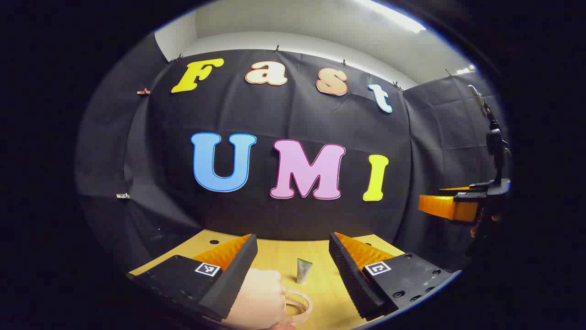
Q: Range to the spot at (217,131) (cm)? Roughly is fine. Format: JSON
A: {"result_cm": 65}
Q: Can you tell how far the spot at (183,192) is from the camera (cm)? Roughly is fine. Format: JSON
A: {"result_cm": 65}
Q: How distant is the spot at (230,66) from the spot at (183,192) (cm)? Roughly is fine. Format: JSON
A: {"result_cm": 90}
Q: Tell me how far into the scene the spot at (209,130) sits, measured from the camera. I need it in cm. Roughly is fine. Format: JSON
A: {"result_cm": 64}
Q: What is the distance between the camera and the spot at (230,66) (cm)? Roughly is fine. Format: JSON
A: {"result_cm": 64}
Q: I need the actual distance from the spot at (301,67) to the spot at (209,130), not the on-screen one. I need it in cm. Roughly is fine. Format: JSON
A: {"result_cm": 68}
